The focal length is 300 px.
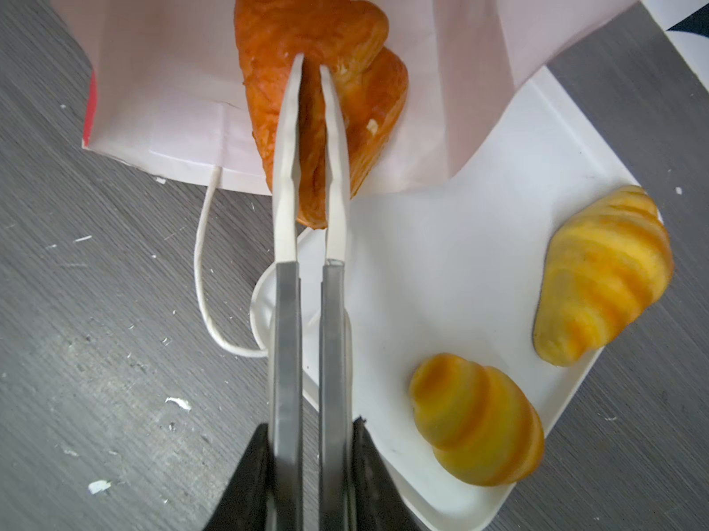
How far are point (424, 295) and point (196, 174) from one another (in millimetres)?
178

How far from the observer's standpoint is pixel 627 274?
230mm

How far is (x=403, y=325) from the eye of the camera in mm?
223

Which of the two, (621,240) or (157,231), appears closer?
(157,231)

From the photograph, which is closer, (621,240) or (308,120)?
(308,120)

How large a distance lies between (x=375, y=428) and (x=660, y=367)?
0.864 feet

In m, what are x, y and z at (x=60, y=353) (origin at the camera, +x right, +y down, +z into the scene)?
(-0.176, 0.049, 0.154)

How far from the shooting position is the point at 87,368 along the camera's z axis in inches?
6.21

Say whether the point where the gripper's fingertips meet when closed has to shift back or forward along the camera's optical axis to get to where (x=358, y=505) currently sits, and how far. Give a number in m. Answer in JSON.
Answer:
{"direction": "back", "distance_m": 0.030}

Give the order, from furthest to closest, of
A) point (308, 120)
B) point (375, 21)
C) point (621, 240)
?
point (621, 240)
point (375, 21)
point (308, 120)

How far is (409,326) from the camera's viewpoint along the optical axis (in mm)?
224

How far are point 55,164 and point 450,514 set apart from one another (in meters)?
0.343

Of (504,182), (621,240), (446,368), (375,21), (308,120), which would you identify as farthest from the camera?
(504,182)

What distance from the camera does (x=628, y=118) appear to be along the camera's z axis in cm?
31.5

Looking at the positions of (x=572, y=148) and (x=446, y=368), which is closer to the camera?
(x=446, y=368)

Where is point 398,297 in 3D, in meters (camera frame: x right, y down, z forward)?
(0.030, 0.022, 0.224)

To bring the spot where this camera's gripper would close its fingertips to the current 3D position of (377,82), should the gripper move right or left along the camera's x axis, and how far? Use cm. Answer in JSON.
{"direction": "right", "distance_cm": 2.6}

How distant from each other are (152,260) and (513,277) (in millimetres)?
266

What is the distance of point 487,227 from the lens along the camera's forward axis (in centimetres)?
25.3

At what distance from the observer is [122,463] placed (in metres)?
0.160

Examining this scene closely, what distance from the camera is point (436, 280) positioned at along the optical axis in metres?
0.235

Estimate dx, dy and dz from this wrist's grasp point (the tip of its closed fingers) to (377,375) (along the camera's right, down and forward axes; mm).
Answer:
(30, 22, 121)

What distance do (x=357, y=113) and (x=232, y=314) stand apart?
0.136 metres

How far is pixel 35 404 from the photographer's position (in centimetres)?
14.7

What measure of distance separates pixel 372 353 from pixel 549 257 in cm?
16.1

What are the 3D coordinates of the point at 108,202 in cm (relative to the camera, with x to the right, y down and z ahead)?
(-15.6, -3.8, 16.9)

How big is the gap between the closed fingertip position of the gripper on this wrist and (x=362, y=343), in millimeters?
121
